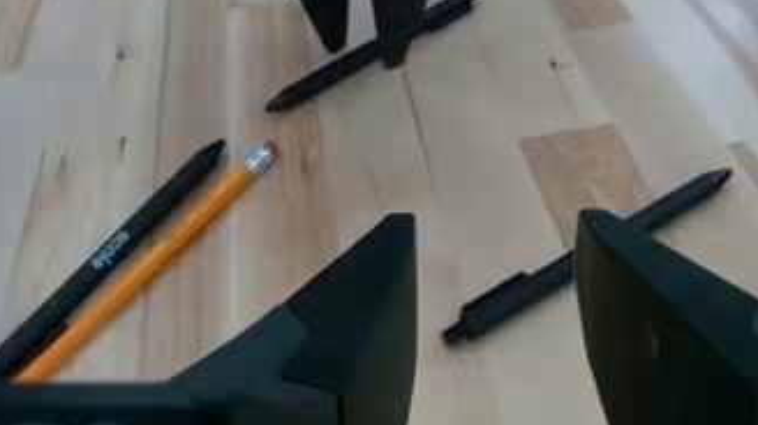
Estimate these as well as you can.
To bring the orange pencil seen at (x=119, y=294) into the middle of the view after focusing on the black pen seen at (x=525, y=289), should I tell the operator to pan right or left?
a: left
b: right
a
With the picture turned half a revolution, where would the gripper lie relative to the orange pencil seen at (x=119, y=294), left or right?
a: left
b: right
a
To tow the black pen seen at (x=525, y=289) toward the nearer side edge of the picture, do you pull it left?
a: no
b: yes
a
